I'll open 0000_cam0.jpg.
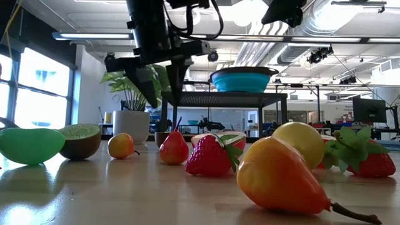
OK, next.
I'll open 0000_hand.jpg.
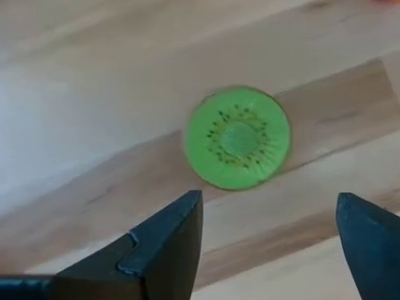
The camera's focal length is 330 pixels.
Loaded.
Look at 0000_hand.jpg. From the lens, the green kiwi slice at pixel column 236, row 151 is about 152 millimeters away.
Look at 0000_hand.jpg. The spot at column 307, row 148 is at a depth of 182 millimeters.
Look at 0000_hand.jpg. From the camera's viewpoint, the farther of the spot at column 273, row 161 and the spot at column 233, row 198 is the spot at column 233, row 198.
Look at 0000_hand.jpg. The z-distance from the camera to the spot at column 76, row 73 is 190 millimeters.
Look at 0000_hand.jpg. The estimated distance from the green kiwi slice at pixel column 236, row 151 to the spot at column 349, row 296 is 110 millimeters.
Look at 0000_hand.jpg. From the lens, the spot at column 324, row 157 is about 182 millimeters away.
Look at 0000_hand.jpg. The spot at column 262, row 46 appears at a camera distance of 185 millimeters.
